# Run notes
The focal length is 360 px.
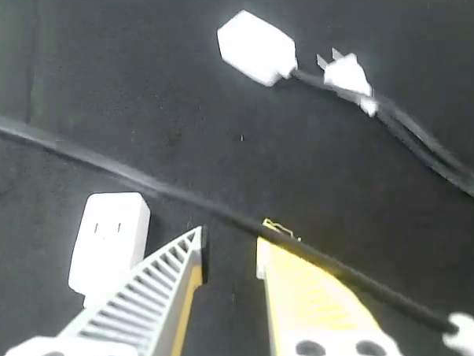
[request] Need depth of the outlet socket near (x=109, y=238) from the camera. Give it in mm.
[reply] 178 mm
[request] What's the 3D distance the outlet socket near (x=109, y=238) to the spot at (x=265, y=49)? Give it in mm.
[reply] 157 mm
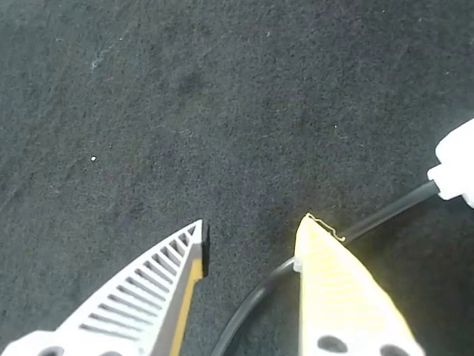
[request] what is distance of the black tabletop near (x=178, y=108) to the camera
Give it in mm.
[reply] 171 mm
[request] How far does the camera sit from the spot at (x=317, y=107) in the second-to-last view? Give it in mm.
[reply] 241 mm
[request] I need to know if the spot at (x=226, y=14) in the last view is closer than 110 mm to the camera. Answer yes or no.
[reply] no
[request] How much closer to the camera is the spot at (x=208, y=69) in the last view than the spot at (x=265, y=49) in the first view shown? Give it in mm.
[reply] 72 mm
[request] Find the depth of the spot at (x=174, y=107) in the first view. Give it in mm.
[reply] 245 mm
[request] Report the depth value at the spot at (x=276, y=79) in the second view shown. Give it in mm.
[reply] 161 mm
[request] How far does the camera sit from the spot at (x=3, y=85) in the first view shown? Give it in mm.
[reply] 260 mm
